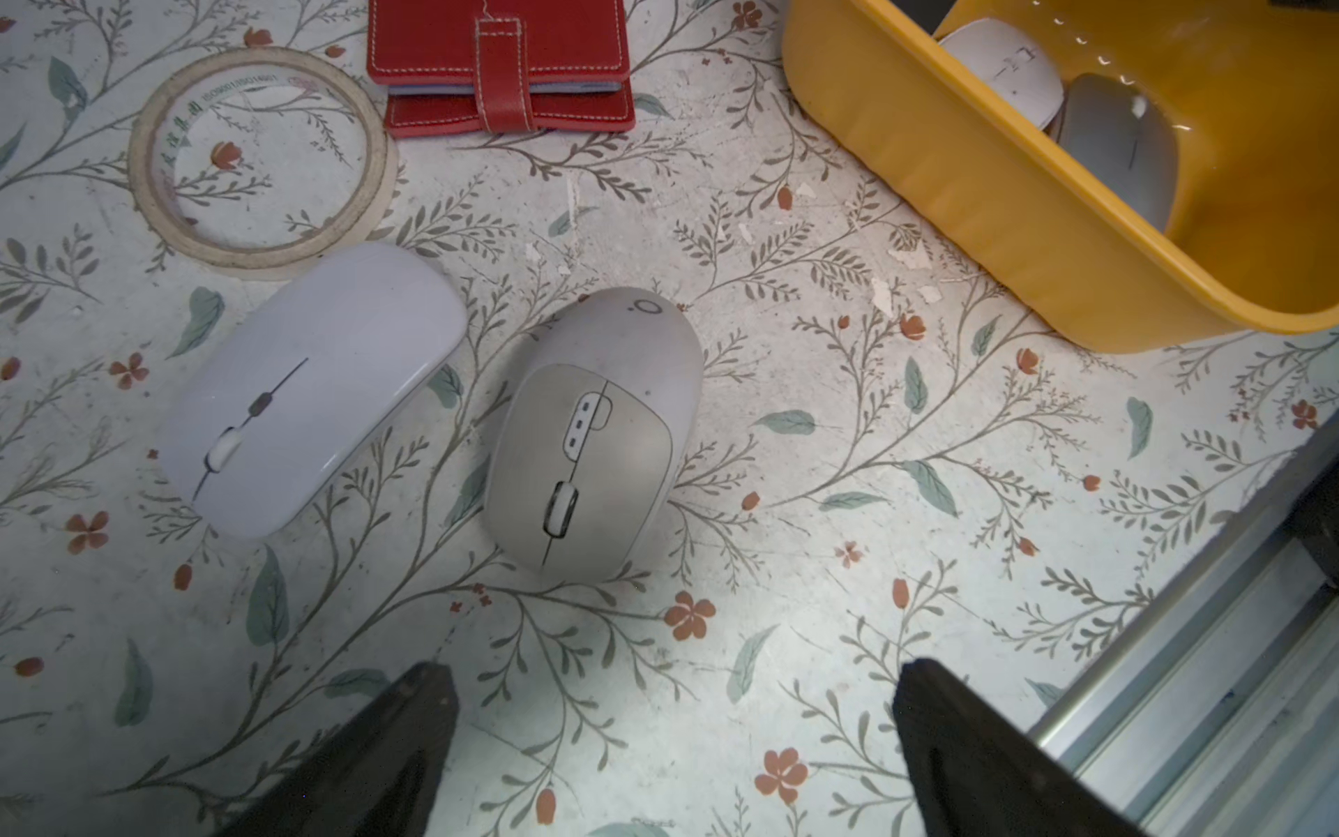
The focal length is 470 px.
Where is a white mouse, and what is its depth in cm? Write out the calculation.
Location: (597, 428)
Edges: (547, 575), (644, 291)
Size in the image = sqrt((644 - 547)^2 + (575 - 291)^2) = 300 px
Real size: about 10.3 cm
Distance from the camera = focal length * real size / size in the image = 470 * 10.3 / 300 = 16.1 cm
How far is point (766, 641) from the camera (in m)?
0.182
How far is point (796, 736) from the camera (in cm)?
17.7
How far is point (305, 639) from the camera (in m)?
0.165
